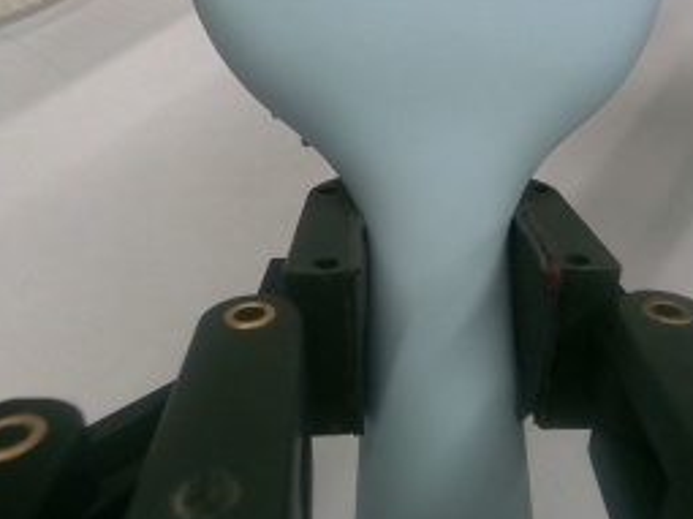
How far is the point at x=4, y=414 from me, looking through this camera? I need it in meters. 0.066
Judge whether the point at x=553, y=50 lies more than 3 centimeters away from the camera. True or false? true
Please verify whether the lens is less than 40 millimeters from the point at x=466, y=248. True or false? false
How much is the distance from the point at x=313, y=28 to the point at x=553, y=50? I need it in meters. 0.031
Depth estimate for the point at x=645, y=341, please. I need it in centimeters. 6.9
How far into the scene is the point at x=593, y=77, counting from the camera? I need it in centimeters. 7.8
